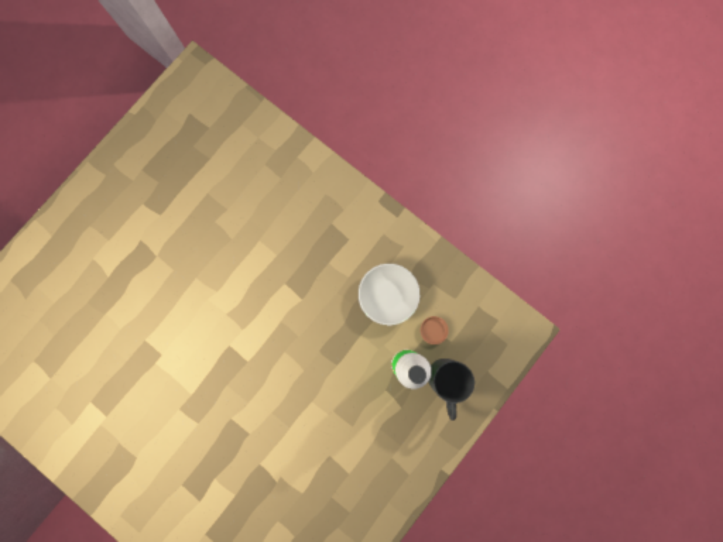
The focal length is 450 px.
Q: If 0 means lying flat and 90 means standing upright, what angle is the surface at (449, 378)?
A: ~0 degrees
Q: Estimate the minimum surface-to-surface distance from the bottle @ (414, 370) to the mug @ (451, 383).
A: ~1.4 cm
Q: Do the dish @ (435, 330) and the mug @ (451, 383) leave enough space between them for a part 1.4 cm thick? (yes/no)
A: yes
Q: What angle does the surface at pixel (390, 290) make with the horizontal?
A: ~0 degrees
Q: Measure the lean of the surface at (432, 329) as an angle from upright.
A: ~89 degrees
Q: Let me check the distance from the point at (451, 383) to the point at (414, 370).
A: ~21.4 cm
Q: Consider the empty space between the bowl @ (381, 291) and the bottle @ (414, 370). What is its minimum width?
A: ~5.5 cm
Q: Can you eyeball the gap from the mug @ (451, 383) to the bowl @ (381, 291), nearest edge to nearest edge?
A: ~10.3 cm
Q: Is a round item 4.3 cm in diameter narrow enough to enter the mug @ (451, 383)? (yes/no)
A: yes
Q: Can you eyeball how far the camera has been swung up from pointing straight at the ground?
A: ~6 degrees
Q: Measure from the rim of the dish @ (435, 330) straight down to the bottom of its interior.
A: ~0.7 cm
